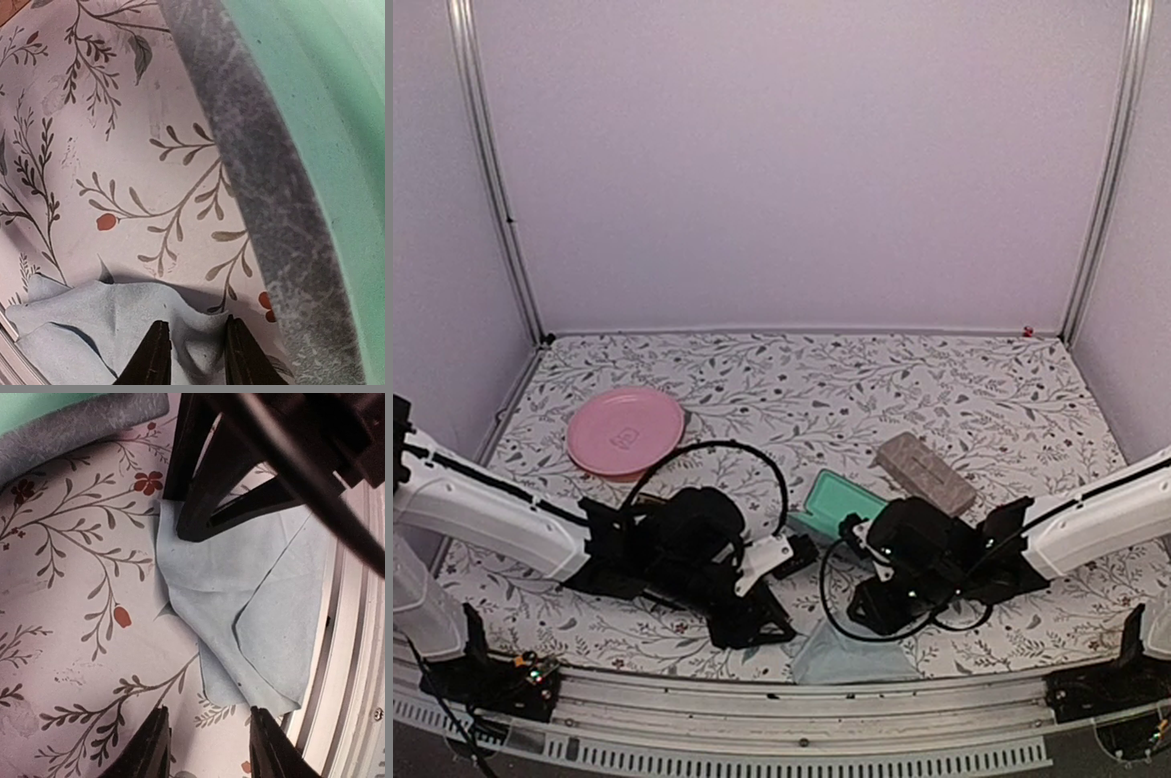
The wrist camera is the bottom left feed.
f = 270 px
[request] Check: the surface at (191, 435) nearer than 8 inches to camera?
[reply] yep
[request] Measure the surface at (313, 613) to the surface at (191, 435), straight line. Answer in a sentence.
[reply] A straight line from the surface at (313, 613) to the surface at (191, 435) would be 4.7 inches long.
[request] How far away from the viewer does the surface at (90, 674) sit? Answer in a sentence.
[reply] The estimated depth of the surface at (90, 674) from the camera is 4.6 inches.
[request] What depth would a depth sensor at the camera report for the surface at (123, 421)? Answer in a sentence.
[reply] The camera is separated from the surface at (123, 421) by 3.7 inches.
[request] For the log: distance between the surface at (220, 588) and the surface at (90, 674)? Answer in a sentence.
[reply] Between the surface at (220, 588) and the surface at (90, 674), the distance is 3.1 inches.
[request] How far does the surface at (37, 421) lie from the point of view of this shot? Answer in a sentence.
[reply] In this image, the depth of the surface at (37, 421) is roughly 3.0 inches.
